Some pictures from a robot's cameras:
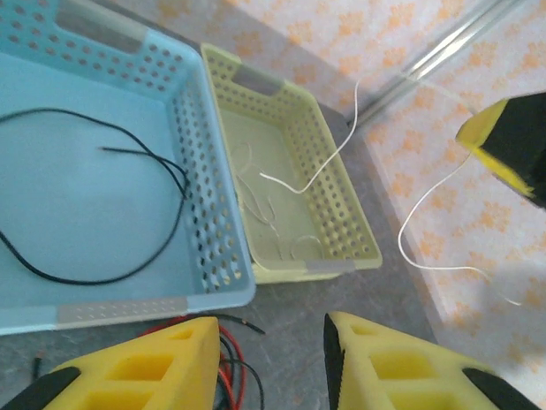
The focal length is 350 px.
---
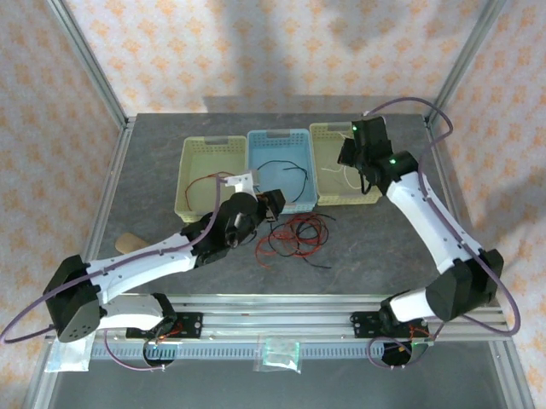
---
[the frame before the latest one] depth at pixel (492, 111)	22.7 centimeters
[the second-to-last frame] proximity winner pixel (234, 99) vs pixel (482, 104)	pixel (234, 99)
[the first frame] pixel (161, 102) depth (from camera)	43.4 centimeters
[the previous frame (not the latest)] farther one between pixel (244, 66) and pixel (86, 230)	pixel (244, 66)
